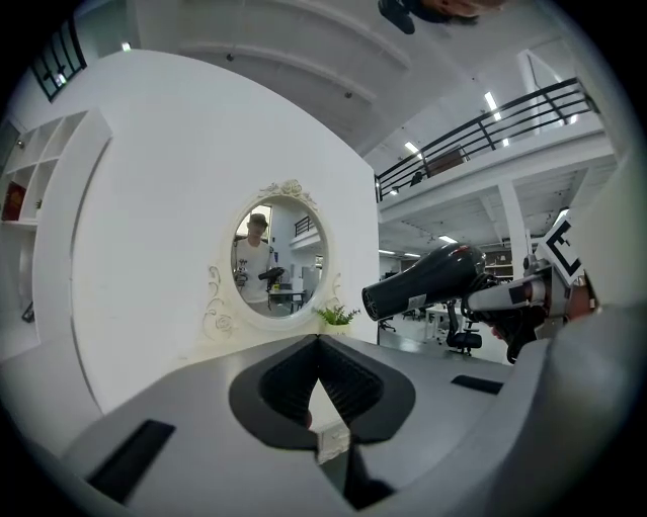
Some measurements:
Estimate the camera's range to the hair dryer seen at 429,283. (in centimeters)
17.5cm.
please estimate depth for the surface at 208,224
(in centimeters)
52.1cm.
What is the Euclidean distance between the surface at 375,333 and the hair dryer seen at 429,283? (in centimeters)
93.1cm.
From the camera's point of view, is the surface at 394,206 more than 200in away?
No.
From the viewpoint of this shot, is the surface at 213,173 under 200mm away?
No.
